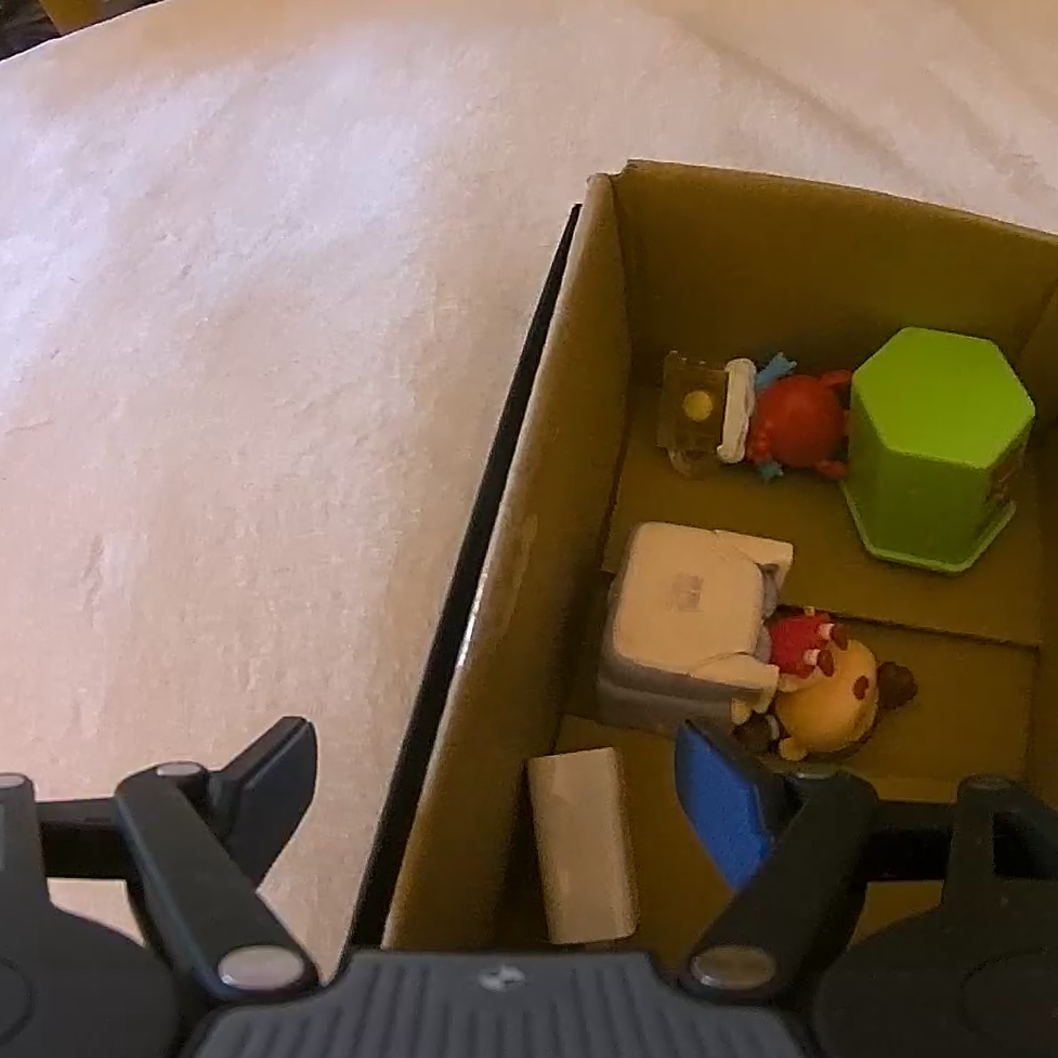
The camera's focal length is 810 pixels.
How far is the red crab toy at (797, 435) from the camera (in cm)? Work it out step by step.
True size ~ 2.9 cm
Edges: (795, 470), (802, 373)
Size in the image = sqrt((802 - 795)**2 + (470 - 373)**2) = 97 px
Distance from the camera = focal length * true size / size in the image = 810 * 2.9 / 97 = 24.2 cm
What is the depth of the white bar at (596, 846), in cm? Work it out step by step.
True size ~ 2.3 cm
Edges: (535, 854), (631, 843)
Size in the image = sqrt((631 - 535)**2 + (854 - 843)**2) = 97 px
Distance from the camera = focal length * true size / size in the image = 810 * 2.3 / 97 = 19.2 cm
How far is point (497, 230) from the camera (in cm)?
32.9
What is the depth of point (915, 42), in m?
0.354
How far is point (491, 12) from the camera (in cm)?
42.5
